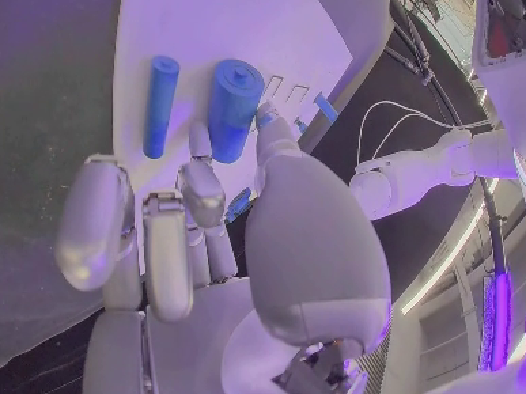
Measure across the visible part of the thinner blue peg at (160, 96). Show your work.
Physical size ≈ 4.9 cm
Edges: (152, 158), (166, 57)
Apparent size = √((166 - 152)² + (158 - 57)²) = 102 px
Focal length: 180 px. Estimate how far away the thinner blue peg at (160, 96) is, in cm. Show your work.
Depth = focal length × physical size / apparent size = 180 × 4.9 / 102 = 8.6 cm
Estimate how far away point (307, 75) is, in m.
0.217
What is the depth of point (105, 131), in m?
0.087
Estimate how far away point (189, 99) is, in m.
0.117
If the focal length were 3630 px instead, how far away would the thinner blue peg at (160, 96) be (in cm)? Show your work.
Depth = focal length × physical size / apparent size = 3630 × 4.9 / 102 = 174.4 cm
